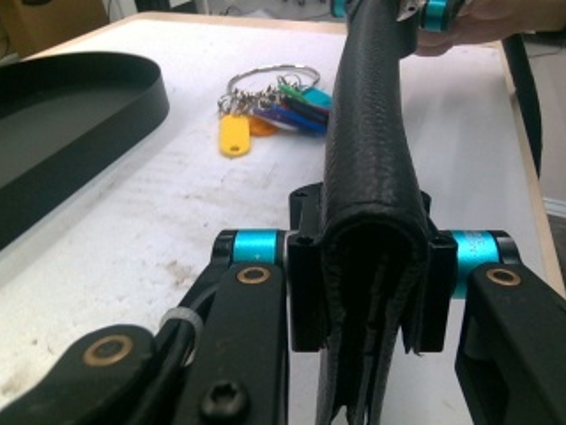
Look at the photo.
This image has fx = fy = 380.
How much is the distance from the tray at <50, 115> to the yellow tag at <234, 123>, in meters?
~0.165 meters
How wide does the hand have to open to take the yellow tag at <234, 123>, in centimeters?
I'd put it at 2.1 centimeters.
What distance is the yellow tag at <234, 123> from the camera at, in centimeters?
Somewhere near 29.1 centimeters.
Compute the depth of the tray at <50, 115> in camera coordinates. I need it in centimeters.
I'd say 32.0 centimeters.
